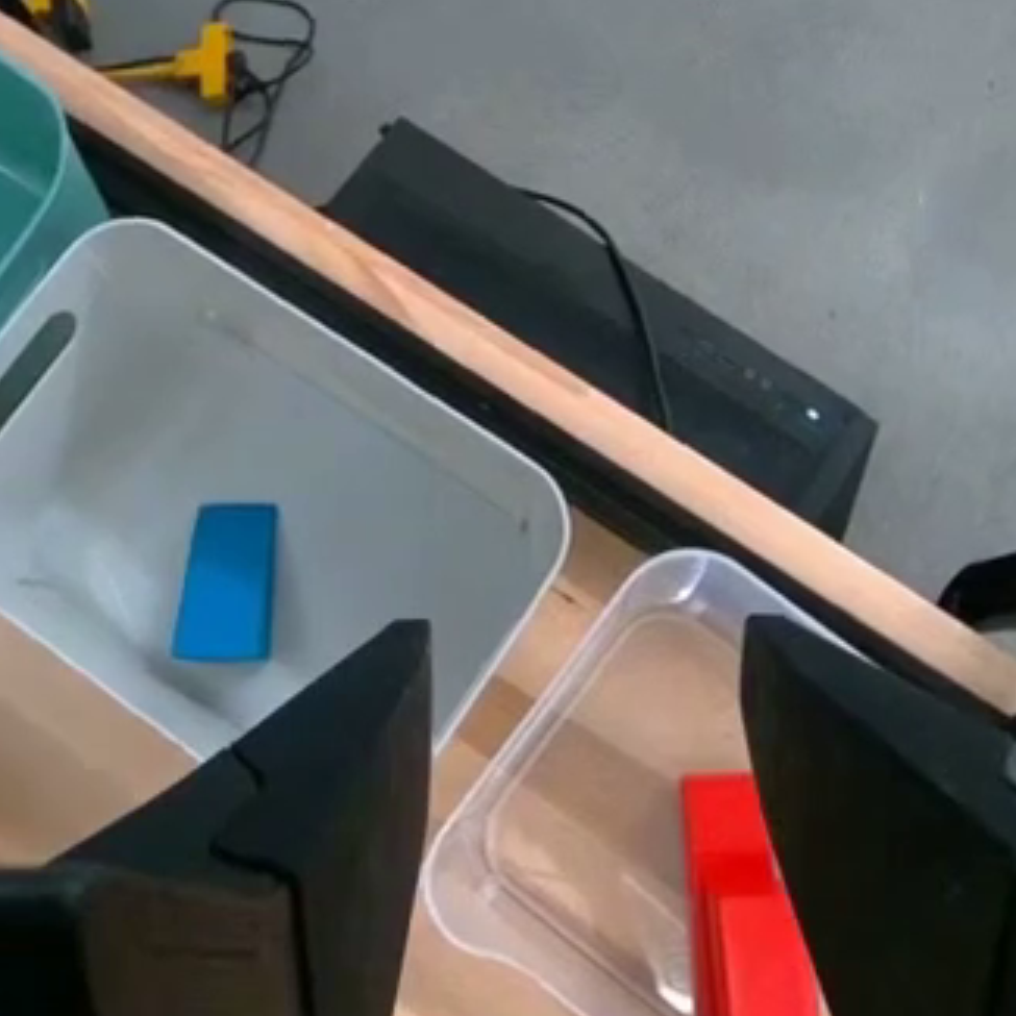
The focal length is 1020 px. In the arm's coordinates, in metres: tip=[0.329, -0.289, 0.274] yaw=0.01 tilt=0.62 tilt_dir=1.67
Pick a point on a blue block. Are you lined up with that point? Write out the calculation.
Blue block: at (229, 558)
Going straight down, the gripper lands at: (581, 723)
Offset right in the image ≈ -0.129 m
Offset up in the image ≈ 0.059 m
Image right, in the arm's axes = (cos(yaw), sin(yaw)) = (cos(0.01), sin(0.01)) = (1.000, 0.010)
Image up, in the arm's axes = (-sin(yaw), cos(yaw)) = (-0.010, 1.000)
Move = offset right * image right + offset up * image up = -0.129 * (1.000, 0.010) + 0.059 * (-0.010, 1.000) = (-0.130, 0.058) m
Goal = tip + move = (0.329, -0.289) + (-0.130, 0.058) = (0.199, -0.231) m
Distance to move = sqrt((-0.130)^2 + 0.058^2) = 0.142 m
Lined up (within 0.02 m)? 0.142 >= 0.02, so no
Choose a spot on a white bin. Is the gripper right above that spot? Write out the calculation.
White bin: at (204, 401)
Going straight down, the gripper lands at: (581, 723)
Offset right in the image ≈ -0.147 m
Offset up in the image ≈ 0.123 m
Image right, in the arm's axes = (cos(yaw), sin(yaw)) = (cos(0.01), sin(0.01)) = (1.000, 0.010)
Image up, in the arm's axes = (-sin(yaw), cos(yaw)) = (-0.010, 1.000)
Move = offset right * image right + offset up * image up = -0.147 * (1.000, 0.010) + 0.123 * (-0.010, 1.000) = (-0.148, 0.122) m
Goal = tip + move = (0.329, -0.289) + (-0.148, 0.122) = (0.181, -0.167) m
Distance to move = sqrt((-0.148)^2 + 0.122^2) = 0.192 m
Lined up (within 0.02 m)? 0.192 >= 0.02, so no
